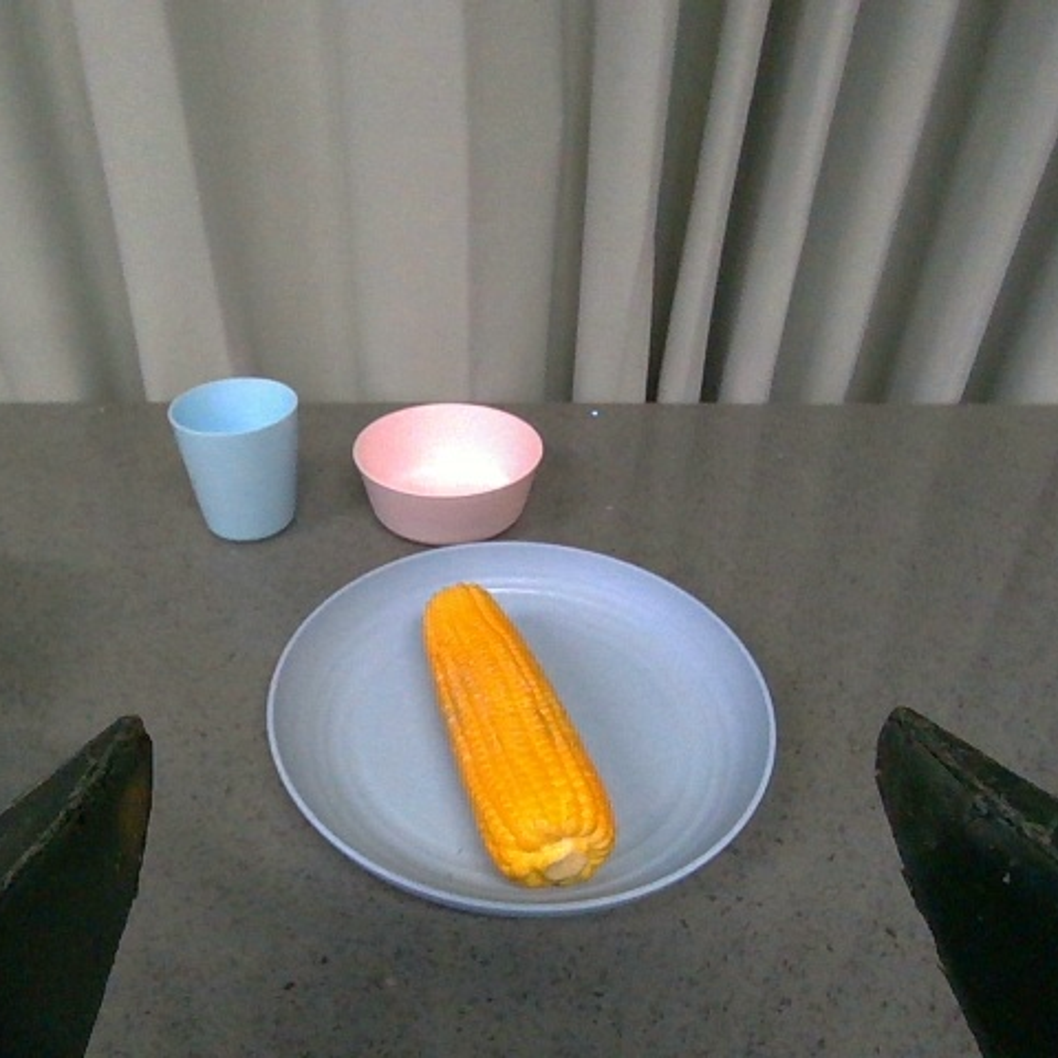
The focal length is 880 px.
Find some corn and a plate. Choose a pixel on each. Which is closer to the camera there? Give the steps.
Corn: at (534, 787), depth ≈ 33.6 cm
Plate: at (662, 688), depth ≈ 43.1 cm
Compare the depths: 33.6 < 43.1
Closer to the camera: corn
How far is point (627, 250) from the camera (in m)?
0.644
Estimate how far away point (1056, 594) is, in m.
0.507
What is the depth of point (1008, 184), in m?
0.616
